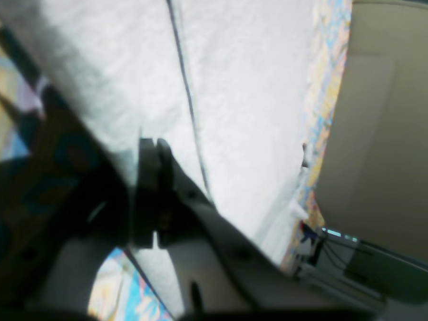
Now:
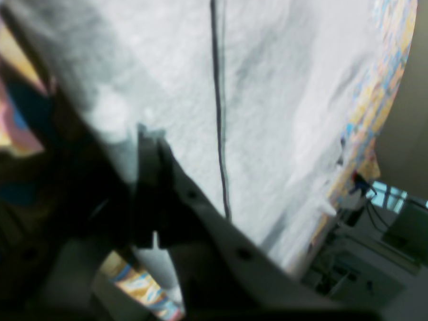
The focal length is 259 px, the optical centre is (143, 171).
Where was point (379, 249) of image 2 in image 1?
[343, 286]
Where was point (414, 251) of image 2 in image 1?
[374, 286]
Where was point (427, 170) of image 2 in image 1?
[365, 217]
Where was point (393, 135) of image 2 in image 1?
[329, 186]
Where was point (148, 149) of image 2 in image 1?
on the gripper
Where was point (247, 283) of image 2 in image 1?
on the gripper
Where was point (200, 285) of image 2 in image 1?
on the gripper
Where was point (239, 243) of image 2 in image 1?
on the gripper
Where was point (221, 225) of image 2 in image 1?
on the gripper
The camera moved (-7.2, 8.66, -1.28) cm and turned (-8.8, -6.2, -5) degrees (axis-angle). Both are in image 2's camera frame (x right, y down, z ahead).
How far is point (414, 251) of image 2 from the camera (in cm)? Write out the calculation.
Match in image 1: (374, 286)
Lens distortion: too large to triangulate
Depth by eye ≈ 112.1 cm
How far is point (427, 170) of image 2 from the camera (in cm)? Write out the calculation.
Match in image 1: (365, 217)
Lens distortion: too large to triangulate
Depth by eye ≈ 72.6 cm
